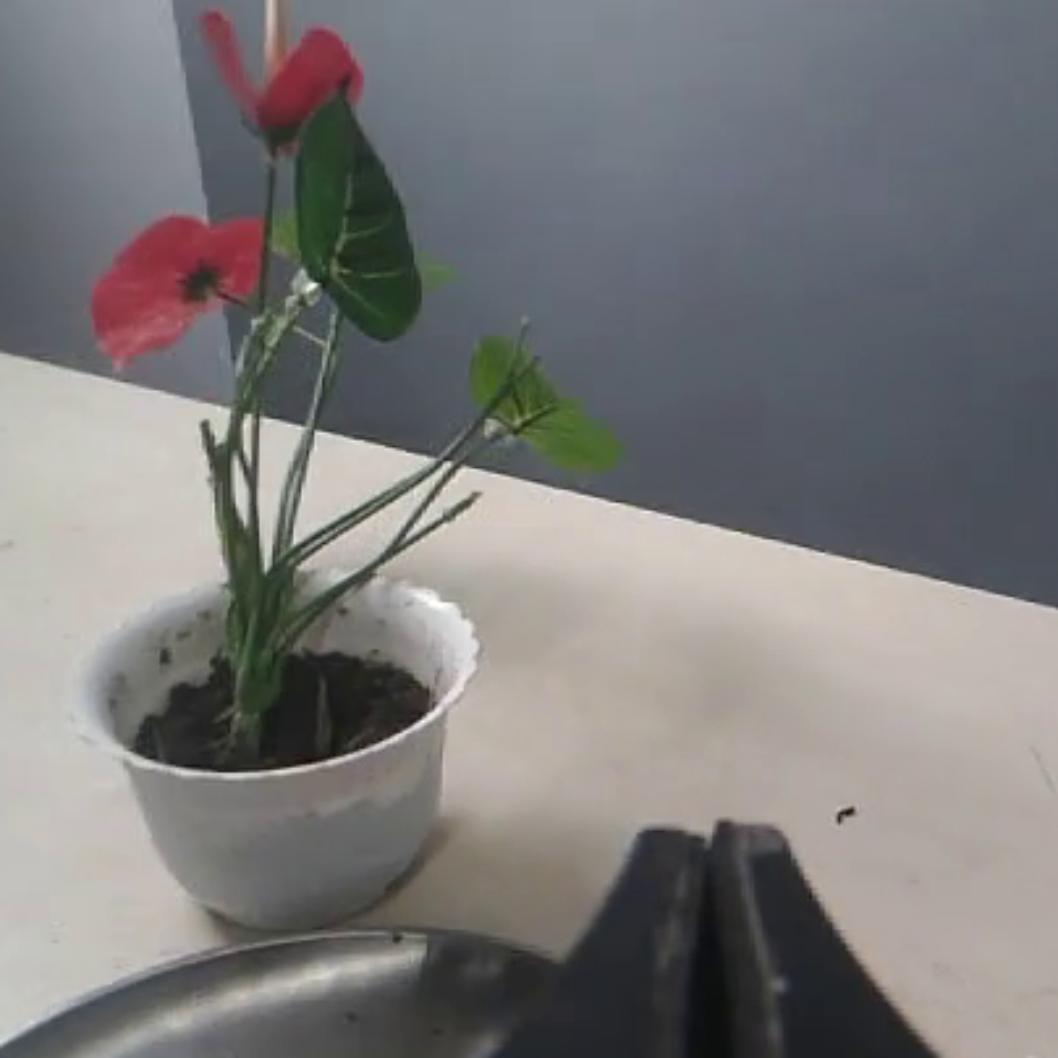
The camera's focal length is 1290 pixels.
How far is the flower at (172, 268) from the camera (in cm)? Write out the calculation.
Physical span: about 4.1 cm
Edge pixels: (149, 228), (198, 312)
Apparent span = sqrt((198 - 149)^2 + (312 - 228)^2) = 97 px
Distance from the camera = focal length * physical span / apparent span = 1290 * 4.1 / 97 = 54.5 cm
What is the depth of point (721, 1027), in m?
0.092
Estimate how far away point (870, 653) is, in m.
0.609
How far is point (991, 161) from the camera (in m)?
0.817
